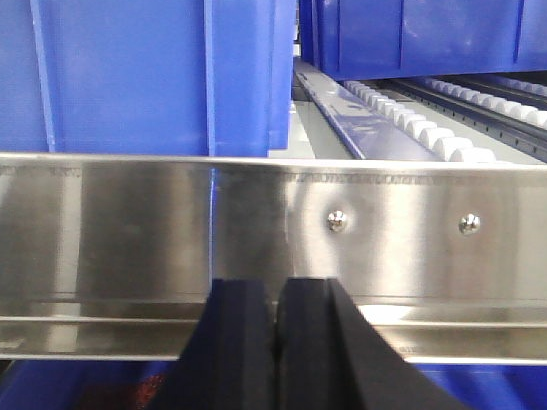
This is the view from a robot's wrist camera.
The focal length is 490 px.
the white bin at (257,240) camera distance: White bin not found
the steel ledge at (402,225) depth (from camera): 216 millimetres
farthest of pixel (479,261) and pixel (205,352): Pixel (479,261)
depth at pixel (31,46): 214 millimetres
